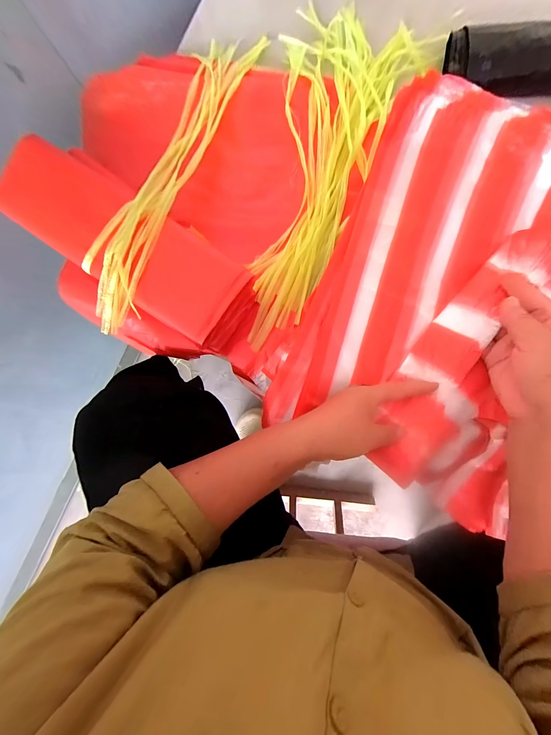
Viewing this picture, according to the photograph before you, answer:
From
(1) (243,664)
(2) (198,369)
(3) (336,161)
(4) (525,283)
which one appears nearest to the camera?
(1) (243,664)

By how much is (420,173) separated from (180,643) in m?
0.503

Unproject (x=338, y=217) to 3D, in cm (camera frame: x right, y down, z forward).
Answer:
(8.9, -21.1, 40.6)

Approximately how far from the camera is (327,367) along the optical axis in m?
0.356

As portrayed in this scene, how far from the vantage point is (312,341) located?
1.188 ft

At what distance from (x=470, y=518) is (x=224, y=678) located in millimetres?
320

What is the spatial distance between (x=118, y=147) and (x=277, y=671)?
2.184 feet

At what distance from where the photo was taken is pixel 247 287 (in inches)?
14.76

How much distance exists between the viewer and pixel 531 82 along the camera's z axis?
424 mm

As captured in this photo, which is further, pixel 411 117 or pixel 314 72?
pixel 314 72

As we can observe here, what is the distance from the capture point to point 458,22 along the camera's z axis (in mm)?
436

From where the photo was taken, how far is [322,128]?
0.417 meters

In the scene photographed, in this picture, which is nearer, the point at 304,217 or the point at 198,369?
the point at 304,217

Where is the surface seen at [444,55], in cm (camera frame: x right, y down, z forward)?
(25.9, -47.7, 44.0)

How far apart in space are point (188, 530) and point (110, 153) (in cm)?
55.8

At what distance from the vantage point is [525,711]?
0.208 metres

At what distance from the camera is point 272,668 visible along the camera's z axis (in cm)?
19.7

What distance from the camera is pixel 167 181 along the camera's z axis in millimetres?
391

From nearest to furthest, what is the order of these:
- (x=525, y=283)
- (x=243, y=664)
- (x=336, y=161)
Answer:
(x=243, y=664) < (x=525, y=283) < (x=336, y=161)

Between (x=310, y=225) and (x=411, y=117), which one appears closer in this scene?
(x=411, y=117)

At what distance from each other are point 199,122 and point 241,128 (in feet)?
0.209

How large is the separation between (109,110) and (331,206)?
0.395 meters

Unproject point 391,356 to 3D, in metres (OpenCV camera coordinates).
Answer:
(0.143, -0.014, 0.354)
